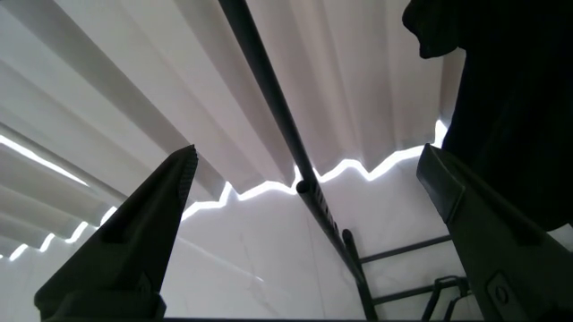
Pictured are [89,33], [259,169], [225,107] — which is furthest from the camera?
[259,169]

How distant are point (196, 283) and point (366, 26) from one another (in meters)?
1.121

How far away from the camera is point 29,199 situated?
1168 millimetres

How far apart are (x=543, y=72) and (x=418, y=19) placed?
0.201 m

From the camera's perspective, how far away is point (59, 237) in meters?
1.453

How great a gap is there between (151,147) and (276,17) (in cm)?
63.5

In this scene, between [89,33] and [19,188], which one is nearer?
[89,33]

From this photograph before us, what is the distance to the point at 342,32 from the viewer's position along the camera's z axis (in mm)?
752

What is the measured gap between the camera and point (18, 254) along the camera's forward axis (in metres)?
1.500

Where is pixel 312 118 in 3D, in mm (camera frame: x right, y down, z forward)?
(105, -158, 1038)

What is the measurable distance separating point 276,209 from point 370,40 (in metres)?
0.749

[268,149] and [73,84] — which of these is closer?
[73,84]

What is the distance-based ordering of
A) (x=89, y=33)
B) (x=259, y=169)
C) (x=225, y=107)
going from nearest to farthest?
(x=89, y=33) → (x=225, y=107) → (x=259, y=169)

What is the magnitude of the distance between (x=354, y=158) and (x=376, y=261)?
0.411 metres

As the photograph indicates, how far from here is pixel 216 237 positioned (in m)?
1.253

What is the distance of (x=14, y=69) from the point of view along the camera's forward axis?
71.4 cm

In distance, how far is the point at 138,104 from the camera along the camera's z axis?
0.872 meters

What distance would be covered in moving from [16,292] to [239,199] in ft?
3.982

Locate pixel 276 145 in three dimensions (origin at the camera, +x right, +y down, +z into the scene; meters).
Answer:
(-0.029, -0.065, 1.115)

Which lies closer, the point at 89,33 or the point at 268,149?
the point at 89,33

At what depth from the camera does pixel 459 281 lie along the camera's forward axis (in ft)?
2.945

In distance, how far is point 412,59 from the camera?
0.826 m

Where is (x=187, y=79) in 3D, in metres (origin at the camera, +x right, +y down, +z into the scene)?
(-0.271, -0.235, 0.810)
